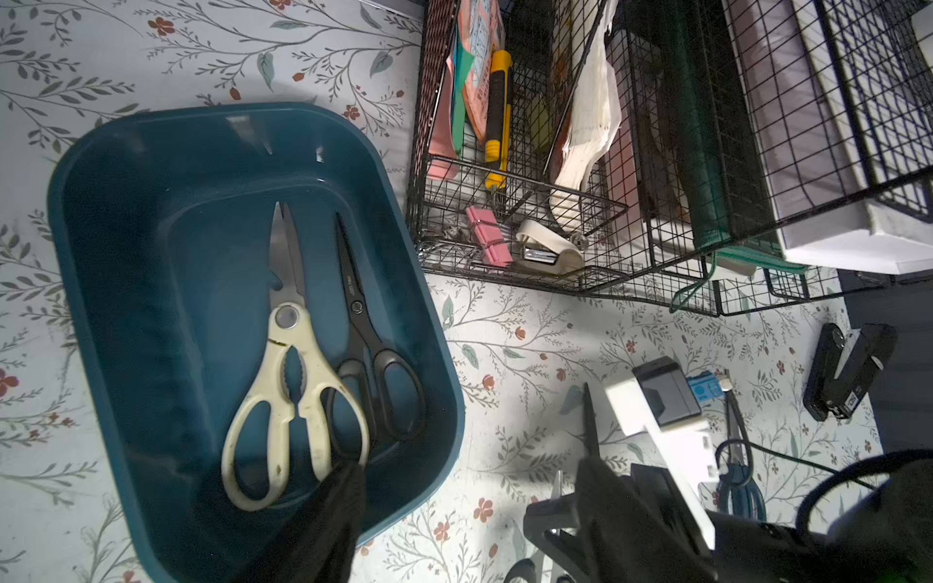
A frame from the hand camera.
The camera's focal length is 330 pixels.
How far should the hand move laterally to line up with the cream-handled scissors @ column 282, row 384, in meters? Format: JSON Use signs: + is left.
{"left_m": 0.124}
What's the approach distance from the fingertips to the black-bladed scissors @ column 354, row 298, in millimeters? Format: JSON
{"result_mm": 159}
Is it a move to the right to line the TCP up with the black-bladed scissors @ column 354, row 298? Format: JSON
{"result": false}
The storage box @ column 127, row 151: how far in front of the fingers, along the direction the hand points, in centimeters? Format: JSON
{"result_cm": 13.9}
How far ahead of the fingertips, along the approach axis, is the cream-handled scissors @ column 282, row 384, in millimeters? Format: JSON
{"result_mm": 108}
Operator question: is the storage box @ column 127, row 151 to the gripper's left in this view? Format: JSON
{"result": true}
